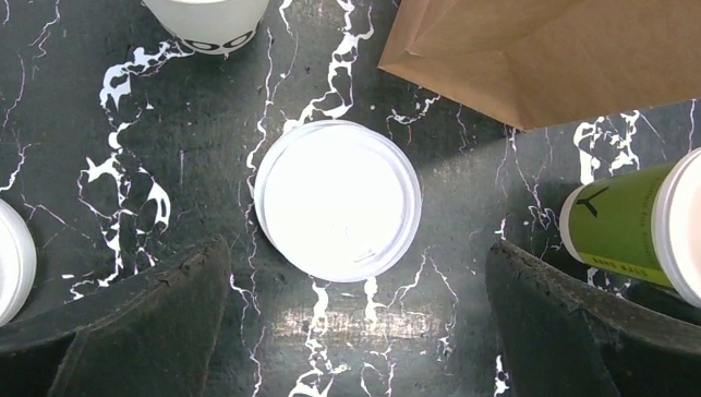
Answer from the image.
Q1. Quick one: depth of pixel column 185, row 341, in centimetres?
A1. It's about 11.6 centimetres away.

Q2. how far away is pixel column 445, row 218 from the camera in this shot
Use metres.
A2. Looks like 0.322 metres.

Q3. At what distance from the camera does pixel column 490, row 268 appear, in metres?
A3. I'd estimate 0.146 metres.

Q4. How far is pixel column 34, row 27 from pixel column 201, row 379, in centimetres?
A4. 25.3 centimetres or so.

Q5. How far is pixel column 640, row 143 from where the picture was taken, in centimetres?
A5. 35.5 centimetres.

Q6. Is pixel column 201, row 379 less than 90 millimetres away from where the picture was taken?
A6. nope

